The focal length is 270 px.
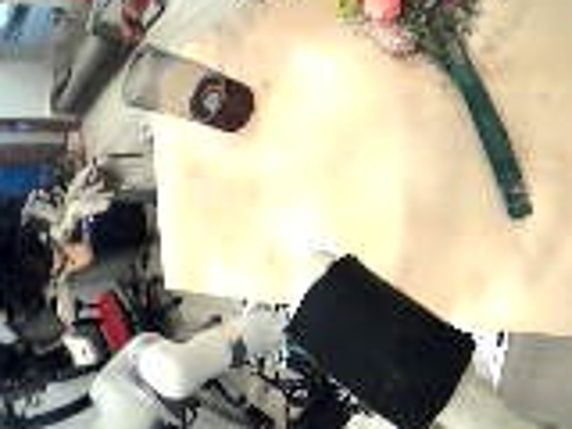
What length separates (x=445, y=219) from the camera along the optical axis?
38.6 centimetres

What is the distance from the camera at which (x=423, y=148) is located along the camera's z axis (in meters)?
0.41

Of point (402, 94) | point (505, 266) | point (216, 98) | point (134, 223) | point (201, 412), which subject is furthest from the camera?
point (134, 223)

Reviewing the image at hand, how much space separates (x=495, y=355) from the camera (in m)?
0.34

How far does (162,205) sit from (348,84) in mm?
627

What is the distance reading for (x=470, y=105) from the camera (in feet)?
1.11

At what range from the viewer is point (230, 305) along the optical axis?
65.52 inches

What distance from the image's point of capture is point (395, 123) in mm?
435

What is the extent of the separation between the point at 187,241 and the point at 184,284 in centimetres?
13.4

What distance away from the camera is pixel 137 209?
86.36 inches

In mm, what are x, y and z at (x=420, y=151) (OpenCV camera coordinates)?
(210, -106, 412)

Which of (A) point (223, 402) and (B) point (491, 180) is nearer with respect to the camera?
(B) point (491, 180)

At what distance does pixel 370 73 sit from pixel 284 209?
30.1cm

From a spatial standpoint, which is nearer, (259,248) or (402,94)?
(402,94)

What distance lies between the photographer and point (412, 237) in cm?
41.3

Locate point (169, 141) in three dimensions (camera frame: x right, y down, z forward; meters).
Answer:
(-0.344, -0.235, 0.788)

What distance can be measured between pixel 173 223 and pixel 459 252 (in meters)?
0.72

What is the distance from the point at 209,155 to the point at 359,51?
41.7 centimetres

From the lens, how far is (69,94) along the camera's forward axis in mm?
2754

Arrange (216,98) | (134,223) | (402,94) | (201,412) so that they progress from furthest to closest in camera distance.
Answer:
(134,223) → (201,412) → (216,98) → (402,94)

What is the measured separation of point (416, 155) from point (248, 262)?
405mm

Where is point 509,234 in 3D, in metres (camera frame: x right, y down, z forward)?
(0.326, 0.008, 0.330)
